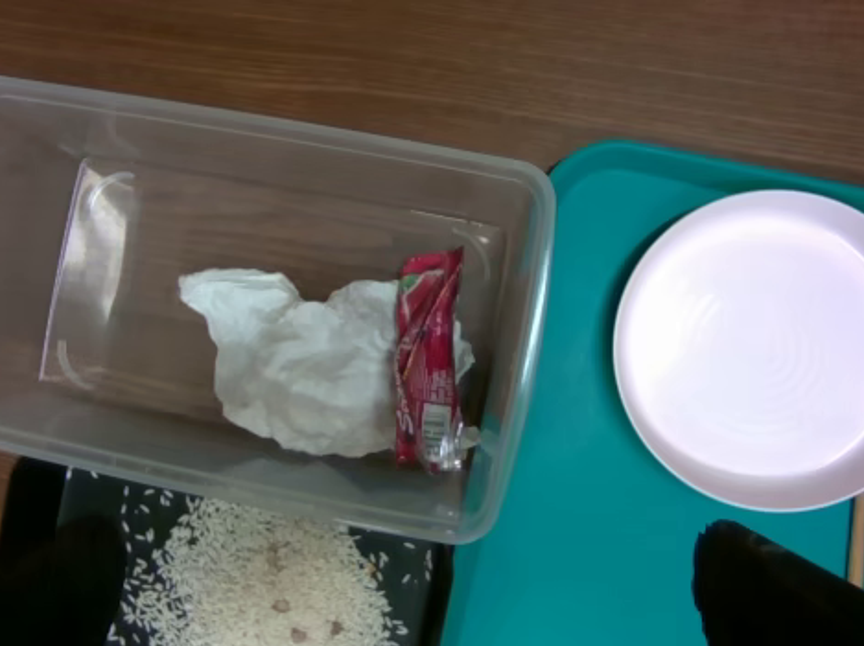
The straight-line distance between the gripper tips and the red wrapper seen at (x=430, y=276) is 0.27 m.
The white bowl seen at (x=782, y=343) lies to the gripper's right.
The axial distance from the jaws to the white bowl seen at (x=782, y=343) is 0.25 m.
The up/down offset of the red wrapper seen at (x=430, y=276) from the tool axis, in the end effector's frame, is 0.06 m down.
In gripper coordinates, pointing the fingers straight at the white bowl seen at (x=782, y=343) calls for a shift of 0.23 m right and 0.09 m down.
